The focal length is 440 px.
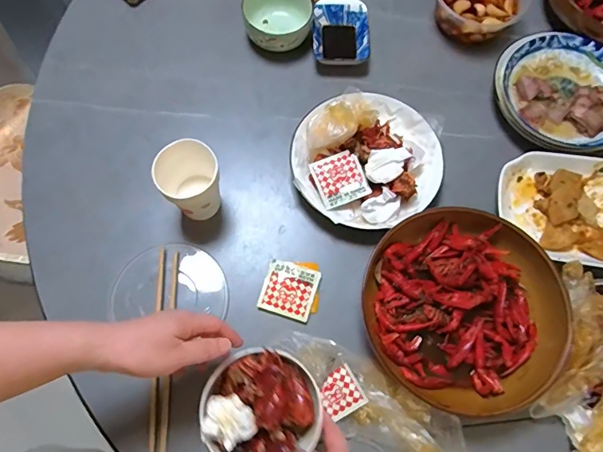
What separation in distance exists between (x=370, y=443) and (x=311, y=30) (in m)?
0.576

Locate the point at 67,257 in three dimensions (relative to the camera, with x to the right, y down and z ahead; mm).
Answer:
(-306, 41, 576)

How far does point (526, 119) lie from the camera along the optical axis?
0.637m

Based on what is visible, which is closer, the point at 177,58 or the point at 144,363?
the point at 144,363

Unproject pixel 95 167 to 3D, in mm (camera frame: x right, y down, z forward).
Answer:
(-291, -83, 624)

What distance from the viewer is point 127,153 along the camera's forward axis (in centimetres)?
63.6

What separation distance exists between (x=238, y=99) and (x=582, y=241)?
517 mm

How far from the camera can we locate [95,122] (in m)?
0.647

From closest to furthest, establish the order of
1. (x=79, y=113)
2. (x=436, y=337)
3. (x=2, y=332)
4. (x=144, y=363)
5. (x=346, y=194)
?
(x=2, y=332)
(x=144, y=363)
(x=436, y=337)
(x=346, y=194)
(x=79, y=113)

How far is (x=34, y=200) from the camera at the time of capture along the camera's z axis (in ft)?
1.969

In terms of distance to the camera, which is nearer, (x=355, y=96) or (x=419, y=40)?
(x=355, y=96)

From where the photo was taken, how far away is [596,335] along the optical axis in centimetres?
50.1

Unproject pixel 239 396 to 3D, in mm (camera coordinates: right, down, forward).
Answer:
(-61, 167, 437)

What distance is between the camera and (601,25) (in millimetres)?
685

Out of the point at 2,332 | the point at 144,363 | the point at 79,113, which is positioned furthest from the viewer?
the point at 79,113

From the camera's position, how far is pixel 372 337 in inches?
20.25

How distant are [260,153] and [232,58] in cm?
17.2

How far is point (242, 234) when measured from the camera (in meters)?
0.595

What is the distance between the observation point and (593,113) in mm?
624

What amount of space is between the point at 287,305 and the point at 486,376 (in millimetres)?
241

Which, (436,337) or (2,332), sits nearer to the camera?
(2,332)

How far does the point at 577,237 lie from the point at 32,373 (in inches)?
24.79

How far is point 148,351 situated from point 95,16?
0.588m
